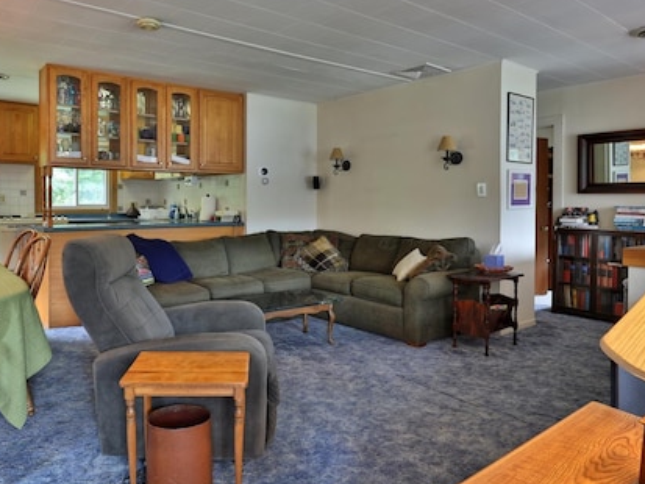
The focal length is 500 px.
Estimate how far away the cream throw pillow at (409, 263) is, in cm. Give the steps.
Edge pixels: (395, 278), (422, 253)
Physical span ≈ 32.2 cm
Apparent span = √((422 - 395)² + (278 - 253)²) = 37 px
Distance = focal length · physical span / apparent span = 500 · 32.2 / 37 = 435.1 cm
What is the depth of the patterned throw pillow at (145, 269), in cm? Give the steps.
Edge pixels: (137, 255), (150, 285)
Physical span ≈ 28.9 cm
Apparent span = √((150 - 137)² + (285 - 255)²) = 33 px
Distance = focal length · physical span / apparent span = 500 · 28.9 / 33 = 437.9 cm
